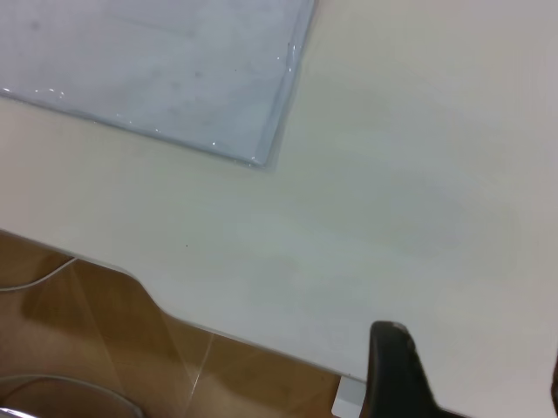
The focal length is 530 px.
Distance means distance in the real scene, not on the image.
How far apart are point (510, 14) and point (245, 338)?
0.422m

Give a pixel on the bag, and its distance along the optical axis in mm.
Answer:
(157, 69), 513 mm

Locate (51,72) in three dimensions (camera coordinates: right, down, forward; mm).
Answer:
(-211, -134, 508)

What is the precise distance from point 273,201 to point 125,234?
13.2 centimetres

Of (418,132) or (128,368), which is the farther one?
(128,368)

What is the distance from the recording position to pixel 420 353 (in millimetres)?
437

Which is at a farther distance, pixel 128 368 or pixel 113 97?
pixel 128 368

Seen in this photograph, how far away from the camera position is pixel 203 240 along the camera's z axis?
18.16 inches

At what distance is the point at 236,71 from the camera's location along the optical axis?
51.5 cm

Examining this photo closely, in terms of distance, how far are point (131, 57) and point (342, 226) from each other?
0.261m

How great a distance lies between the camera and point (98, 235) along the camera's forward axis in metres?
0.460

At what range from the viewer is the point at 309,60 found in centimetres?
52.3

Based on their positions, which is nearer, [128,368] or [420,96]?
[420,96]

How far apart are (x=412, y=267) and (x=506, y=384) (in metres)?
0.117

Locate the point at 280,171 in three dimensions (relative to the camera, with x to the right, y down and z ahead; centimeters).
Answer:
(0.6, -3.9, 48.5)

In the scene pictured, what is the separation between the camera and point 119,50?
518mm

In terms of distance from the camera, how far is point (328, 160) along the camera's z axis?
0.490 m

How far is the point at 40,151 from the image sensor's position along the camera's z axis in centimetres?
48.3
